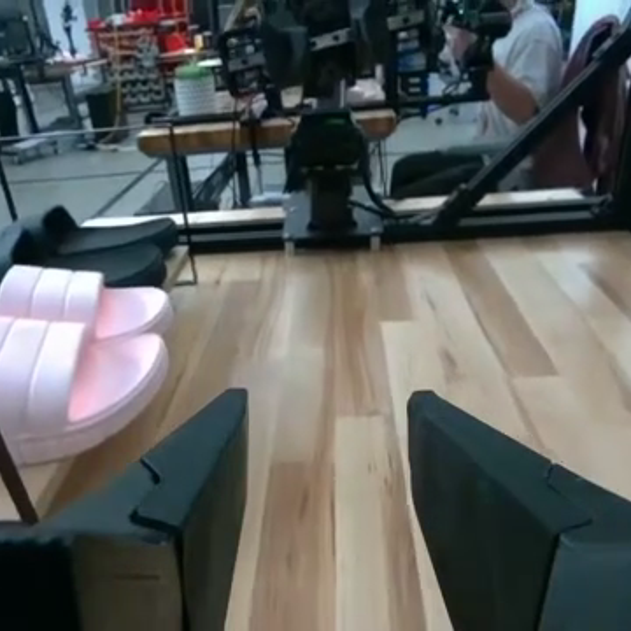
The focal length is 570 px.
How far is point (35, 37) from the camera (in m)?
4.927
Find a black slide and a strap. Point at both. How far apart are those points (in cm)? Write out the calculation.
Black slide: at (67, 239), depth: about 62.8 cm
Strap: at (44, 295), depth: about 42.8 cm
Offset in the image plane: about 9.3 cm
Depth offset = 62.8 - 42.8 = 20.0 cm
Distance = sqrt(offset in the image plane^2 + depth offset^2) = sqrt(9.3^2 + 20.0^2) = 22.1 cm
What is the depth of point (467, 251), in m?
0.695
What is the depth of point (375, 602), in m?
0.295
